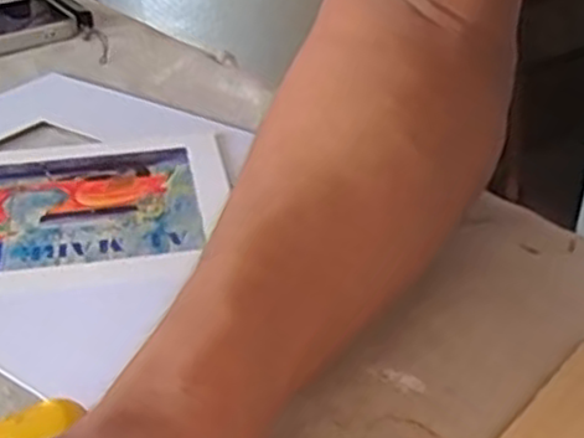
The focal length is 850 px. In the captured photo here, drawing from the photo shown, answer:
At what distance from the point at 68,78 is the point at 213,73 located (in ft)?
0.273

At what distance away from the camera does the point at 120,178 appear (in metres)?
0.377

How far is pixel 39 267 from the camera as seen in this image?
31.6 centimetres

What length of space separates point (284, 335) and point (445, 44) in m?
0.131

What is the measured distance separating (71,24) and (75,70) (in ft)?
0.212

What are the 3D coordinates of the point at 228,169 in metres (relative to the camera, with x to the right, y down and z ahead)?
(-0.030, -0.022, 0.389)

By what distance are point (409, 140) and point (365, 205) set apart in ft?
0.108

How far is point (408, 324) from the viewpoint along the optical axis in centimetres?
29.4

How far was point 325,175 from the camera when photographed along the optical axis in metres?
0.261

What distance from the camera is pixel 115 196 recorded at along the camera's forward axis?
1.189 feet

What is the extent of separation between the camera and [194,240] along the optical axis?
33.0 centimetres

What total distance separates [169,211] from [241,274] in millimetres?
136

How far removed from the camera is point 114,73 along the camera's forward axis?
0.497 metres

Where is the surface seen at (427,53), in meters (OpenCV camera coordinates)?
(0.044, -0.054, 0.297)

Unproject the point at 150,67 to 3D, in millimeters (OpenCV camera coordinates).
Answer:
(-85, -89, 506)

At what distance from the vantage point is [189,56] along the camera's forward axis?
0.516 m

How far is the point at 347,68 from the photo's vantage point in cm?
29.0
